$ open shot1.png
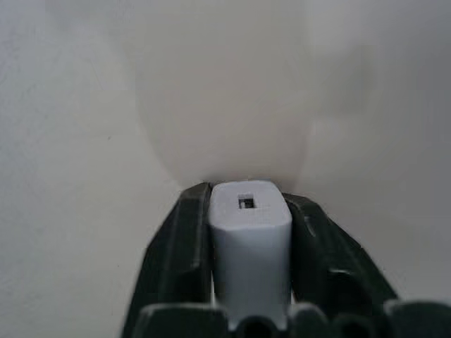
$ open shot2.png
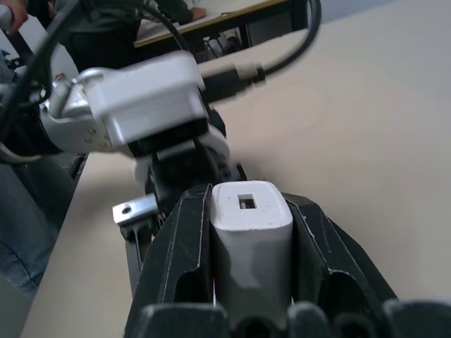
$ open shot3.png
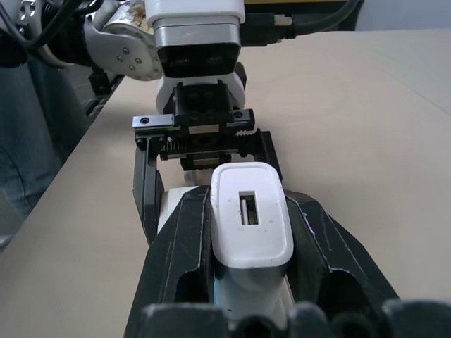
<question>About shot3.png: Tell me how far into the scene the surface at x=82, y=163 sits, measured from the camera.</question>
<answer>Estimated at 251 mm.</answer>
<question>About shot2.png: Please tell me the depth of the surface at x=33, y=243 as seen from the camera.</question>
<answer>That's 710 mm.</answer>
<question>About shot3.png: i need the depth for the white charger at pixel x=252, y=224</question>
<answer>Roughly 81 mm from the viewpoint.</answer>
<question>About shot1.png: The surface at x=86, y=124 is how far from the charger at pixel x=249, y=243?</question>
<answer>Close to 69 mm.</answer>
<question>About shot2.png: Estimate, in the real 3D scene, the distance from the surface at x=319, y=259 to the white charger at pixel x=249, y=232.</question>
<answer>Best guess: 17 mm.</answer>
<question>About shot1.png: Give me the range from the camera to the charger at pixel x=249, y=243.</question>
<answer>Roughly 73 mm.</answer>
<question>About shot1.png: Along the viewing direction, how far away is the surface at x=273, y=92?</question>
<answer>The camera is 93 mm from the surface at x=273, y=92.</answer>
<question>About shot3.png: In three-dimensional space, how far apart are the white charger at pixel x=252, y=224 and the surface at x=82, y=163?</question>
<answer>It's about 218 mm.</answer>
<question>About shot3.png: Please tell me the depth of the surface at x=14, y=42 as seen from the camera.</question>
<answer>Looks like 237 mm.</answer>
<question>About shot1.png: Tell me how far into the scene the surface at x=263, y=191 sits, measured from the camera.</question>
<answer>Its depth is about 87 mm.</answer>
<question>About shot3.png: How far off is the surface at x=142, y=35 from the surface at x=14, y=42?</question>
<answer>Looks like 119 mm.</answer>
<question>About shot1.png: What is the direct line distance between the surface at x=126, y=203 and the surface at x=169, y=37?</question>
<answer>It comes to 61 mm.</answer>
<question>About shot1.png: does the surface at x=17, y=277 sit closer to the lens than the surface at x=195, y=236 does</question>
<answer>No</answer>
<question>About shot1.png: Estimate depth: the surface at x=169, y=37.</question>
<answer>Roughly 88 mm.</answer>
